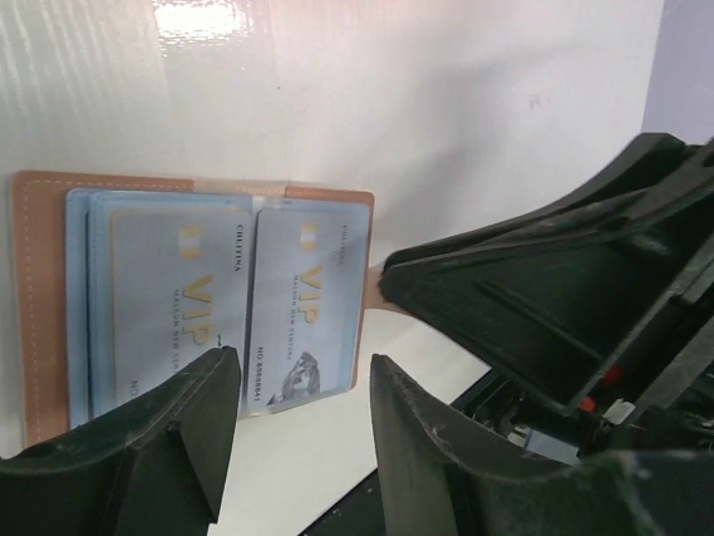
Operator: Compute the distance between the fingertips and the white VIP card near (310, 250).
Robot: 3 inches
